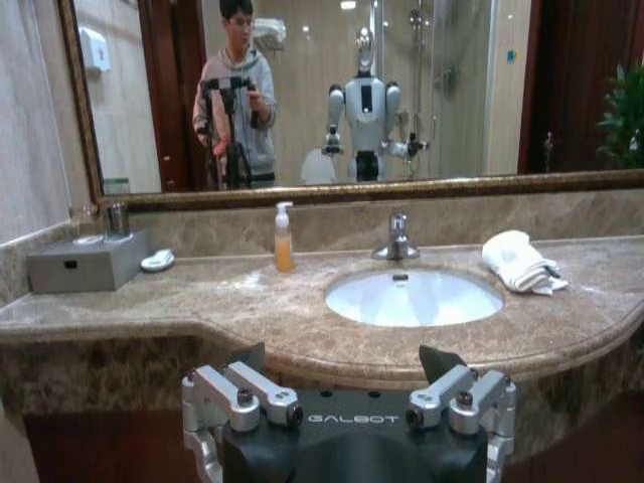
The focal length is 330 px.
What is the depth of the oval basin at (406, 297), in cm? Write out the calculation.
Real size ≈ 35.8 cm
Opposite edges: (325, 301), (498, 294)
Size in pixels = √((498 - 325)² + (301 - 294)²) = 173 px
Distance from the camera = focal length × real size / size in pixels = 330 × 35.8 / 173 = 68.3 cm
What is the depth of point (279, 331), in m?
0.580
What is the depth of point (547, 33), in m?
1.536
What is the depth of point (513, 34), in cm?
175.5
